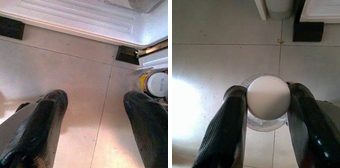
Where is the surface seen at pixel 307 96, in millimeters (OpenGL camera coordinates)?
(28, -7, -76)

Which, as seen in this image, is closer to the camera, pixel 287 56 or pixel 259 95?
pixel 259 95

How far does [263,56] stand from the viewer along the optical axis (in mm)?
636

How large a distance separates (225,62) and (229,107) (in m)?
0.629

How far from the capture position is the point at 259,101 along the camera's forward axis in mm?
87

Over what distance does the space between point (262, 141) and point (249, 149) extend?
78 mm

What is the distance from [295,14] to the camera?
1.671 ft

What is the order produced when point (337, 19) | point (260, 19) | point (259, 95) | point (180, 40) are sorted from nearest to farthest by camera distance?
1. point (259, 95)
2. point (337, 19)
3. point (260, 19)
4. point (180, 40)

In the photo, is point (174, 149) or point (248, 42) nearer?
point (248, 42)

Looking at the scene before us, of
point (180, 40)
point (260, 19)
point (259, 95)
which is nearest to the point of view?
point (259, 95)

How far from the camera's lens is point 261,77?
0.090 meters

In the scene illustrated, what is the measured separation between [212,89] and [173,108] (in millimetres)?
260

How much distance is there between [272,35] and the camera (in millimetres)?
623

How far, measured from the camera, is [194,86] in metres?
0.721

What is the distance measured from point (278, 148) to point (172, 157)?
1.956ft

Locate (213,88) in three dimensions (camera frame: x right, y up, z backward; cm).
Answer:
(-20.9, -2.0, -69.8)

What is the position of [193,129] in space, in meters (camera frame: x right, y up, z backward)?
(-0.327, -0.236, -0.743)

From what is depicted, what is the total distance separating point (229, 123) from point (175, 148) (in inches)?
35.59

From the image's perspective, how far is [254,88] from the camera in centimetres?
8.9

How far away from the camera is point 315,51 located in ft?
1.941

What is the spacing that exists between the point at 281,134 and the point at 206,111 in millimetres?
379

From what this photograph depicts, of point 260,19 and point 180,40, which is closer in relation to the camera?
point 260,19

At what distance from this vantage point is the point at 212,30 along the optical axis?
26.65 inches
